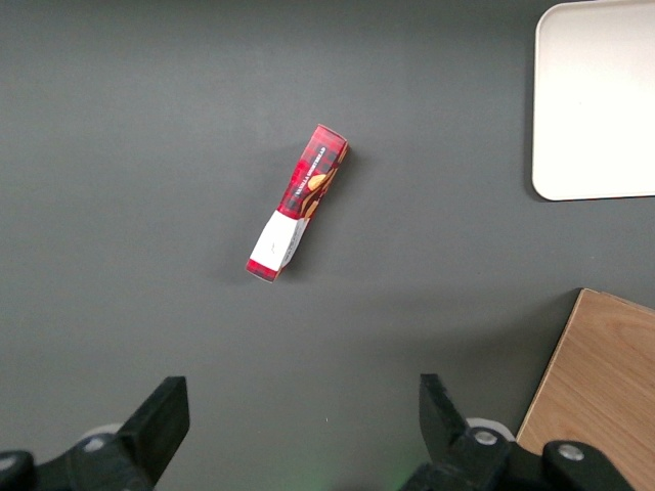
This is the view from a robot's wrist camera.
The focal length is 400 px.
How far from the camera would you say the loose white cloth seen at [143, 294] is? can't see any loose white cloth
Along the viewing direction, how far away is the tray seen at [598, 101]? 22.1 inches
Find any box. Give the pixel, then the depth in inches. [299, 203], 20.8 inches
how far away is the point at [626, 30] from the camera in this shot 21.5 inches
